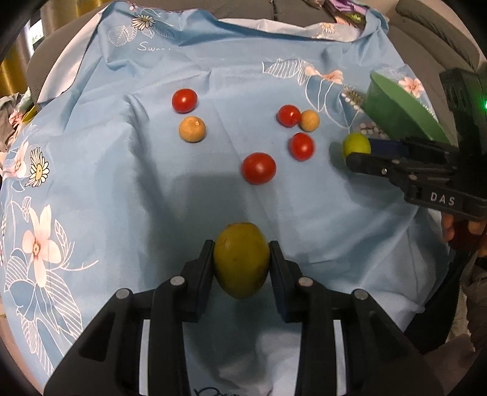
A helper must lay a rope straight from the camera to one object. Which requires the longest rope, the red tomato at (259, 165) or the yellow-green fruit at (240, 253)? The red tomato
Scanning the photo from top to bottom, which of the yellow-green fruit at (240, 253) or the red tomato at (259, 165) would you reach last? The yellow-green fruit
